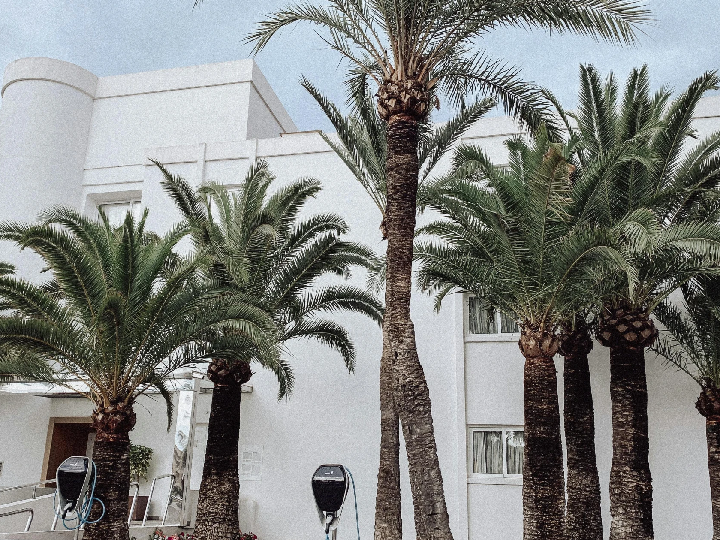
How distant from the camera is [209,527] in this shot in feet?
39.3

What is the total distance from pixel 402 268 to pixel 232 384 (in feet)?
15.2

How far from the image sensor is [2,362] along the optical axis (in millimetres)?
10528

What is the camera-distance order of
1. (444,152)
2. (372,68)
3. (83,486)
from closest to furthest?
1. (83,486)
2. (372,68)
3. (444,152)

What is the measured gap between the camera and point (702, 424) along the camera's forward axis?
13.9 m

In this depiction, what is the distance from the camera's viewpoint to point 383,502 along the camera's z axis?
34.0 ft

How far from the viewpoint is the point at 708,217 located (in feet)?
39.4

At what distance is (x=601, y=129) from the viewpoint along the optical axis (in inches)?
511

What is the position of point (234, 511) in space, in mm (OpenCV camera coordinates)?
(-2286, 4392, 12225)

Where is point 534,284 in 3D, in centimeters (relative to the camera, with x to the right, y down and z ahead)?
(260, 22, 1014)

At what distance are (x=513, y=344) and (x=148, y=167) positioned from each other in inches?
428

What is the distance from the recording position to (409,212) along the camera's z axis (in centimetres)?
1029

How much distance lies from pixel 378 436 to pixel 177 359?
5.71m

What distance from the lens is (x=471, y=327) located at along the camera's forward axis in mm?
15734

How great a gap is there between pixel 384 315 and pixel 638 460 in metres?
5.24

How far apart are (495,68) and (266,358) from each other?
630cm

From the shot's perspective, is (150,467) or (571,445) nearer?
(571,445)

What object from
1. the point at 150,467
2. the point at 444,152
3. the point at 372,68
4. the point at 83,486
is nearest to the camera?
the point at 83,486

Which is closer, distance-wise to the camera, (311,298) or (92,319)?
(92,319)

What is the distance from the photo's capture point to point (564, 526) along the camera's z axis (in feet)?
36.3

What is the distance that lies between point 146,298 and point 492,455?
27.3ft

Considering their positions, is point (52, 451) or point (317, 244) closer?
point (317, 244)

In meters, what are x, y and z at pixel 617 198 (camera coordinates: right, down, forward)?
(4.45, -1.23, 11.80)
